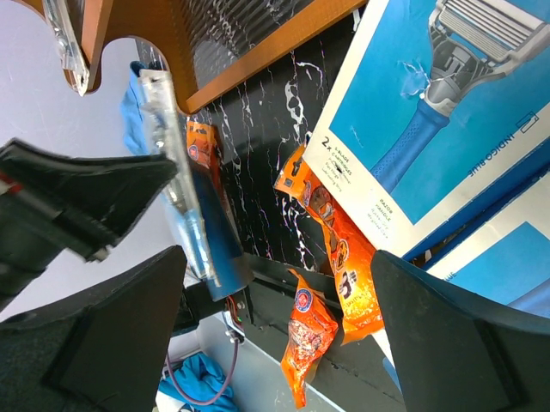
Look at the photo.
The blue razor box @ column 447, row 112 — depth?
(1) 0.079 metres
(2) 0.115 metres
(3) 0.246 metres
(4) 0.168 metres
(4) 0.168 metres
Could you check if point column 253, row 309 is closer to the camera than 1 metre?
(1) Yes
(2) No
(1) Yes
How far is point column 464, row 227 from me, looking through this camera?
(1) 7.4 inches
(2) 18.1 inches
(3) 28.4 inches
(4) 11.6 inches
(1) 7.4 inches
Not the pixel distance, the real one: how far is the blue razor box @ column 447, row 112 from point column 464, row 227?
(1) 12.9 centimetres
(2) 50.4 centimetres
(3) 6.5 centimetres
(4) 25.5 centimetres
(3) 6.5 centimetres
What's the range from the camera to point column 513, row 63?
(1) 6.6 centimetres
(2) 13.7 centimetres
(2) 13.7 centimetres
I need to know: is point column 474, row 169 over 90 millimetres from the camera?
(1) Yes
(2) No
(1) Yes
